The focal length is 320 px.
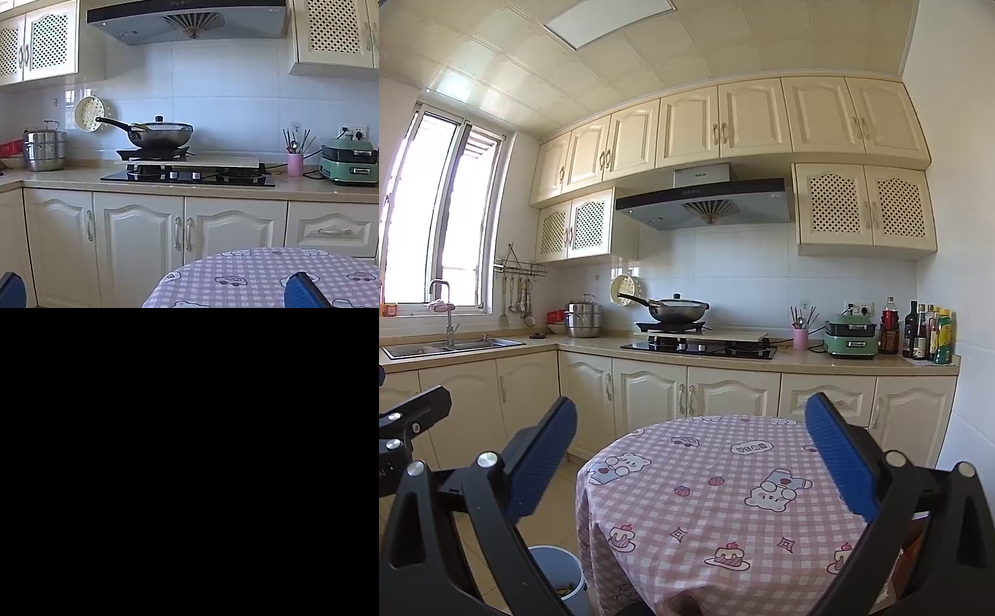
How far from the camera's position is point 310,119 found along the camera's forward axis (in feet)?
5.631

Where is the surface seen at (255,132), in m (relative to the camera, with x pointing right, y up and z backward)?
(0.367, 0.125, -1.783)

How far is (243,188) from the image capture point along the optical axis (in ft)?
4.184

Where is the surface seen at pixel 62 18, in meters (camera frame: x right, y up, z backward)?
(-0.701, 0.797, -1.645)

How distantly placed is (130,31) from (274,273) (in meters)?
1.426

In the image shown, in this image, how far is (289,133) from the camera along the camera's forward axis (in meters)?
1.736

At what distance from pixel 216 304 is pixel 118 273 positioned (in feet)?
3.148

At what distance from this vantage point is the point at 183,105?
1.863 meters

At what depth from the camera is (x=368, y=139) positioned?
164.9 centimetres

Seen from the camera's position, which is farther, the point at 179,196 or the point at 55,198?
the point at 55,198

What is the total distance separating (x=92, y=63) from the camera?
1.791 metres

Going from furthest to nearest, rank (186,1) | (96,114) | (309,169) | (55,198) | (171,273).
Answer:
(96,114) > (309,169) > (55,198) > (186,1) > (171,273)

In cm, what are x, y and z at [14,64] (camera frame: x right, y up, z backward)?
(-105.1, 57.8, -173.6)

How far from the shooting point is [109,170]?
1735mm

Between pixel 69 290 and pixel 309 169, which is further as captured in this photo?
pixel 309 169

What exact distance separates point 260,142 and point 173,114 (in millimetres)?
521

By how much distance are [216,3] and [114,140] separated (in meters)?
1.055

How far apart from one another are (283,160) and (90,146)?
1.176 meters

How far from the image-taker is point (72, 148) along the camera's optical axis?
6.639 feet

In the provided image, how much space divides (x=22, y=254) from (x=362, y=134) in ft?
6.326

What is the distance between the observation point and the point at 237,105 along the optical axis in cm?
180.0

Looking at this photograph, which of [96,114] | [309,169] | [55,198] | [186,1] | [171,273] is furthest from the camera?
[96,114]

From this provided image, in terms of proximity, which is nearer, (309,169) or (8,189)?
(8,189)
